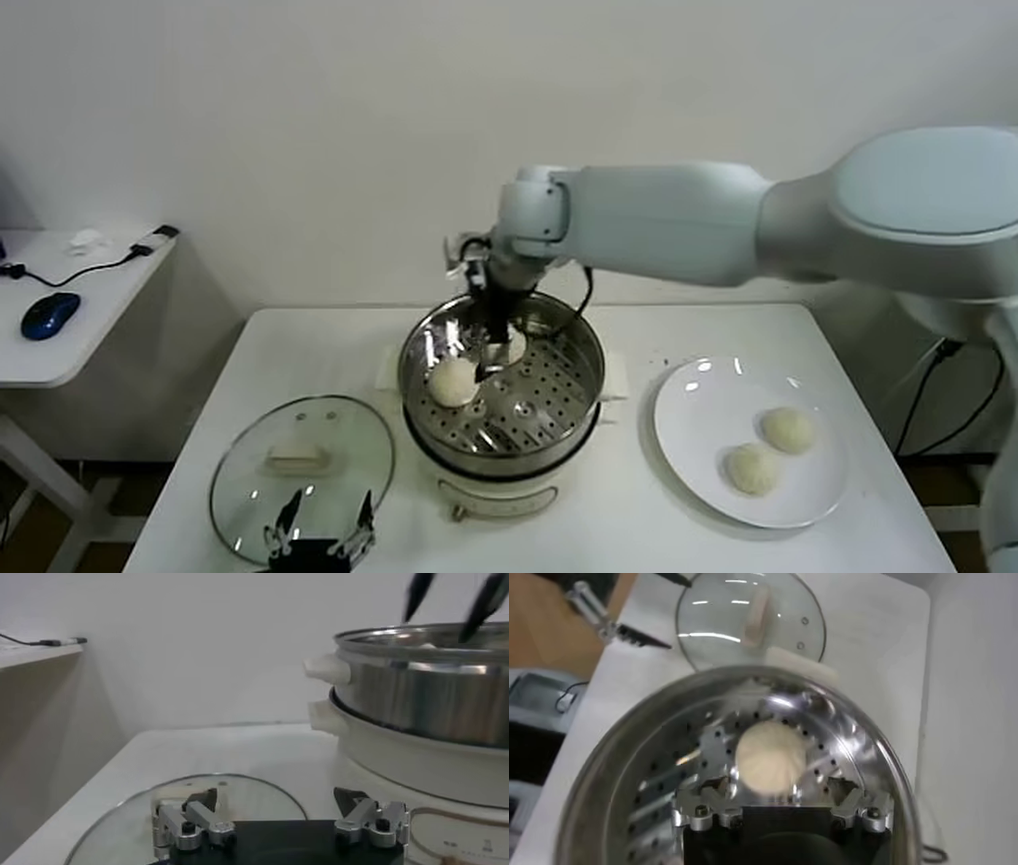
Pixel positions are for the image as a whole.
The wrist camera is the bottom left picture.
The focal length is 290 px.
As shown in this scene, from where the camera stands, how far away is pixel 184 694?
0.681 metres

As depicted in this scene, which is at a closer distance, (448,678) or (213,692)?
(448,678)

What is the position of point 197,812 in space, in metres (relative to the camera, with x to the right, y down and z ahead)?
(-0.034, 0.055, 0.172)

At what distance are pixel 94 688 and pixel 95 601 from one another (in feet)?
0.624

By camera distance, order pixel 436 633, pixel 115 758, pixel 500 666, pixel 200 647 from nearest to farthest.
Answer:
pixel 500 666, pixel 436 633, pixel 115 758, pixel 200 647

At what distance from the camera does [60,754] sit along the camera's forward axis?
740mm

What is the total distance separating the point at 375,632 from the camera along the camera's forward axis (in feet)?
1.418

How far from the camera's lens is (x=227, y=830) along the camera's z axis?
0.155 metres

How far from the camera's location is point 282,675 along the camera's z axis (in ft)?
2.157

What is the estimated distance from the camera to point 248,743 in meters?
0.604

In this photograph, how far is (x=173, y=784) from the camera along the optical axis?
47.1 cm

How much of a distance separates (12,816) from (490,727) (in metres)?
1.067

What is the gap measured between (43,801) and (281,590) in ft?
2.657

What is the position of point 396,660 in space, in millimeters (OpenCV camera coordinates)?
(119, -49, 243)

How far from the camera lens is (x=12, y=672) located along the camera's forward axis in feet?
2.189

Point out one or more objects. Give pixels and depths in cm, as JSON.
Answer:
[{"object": "lid", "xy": [106, 835], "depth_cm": 37.4}, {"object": "steamer", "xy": [447, 692], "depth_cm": 22.0}]

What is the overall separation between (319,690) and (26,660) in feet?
1.836
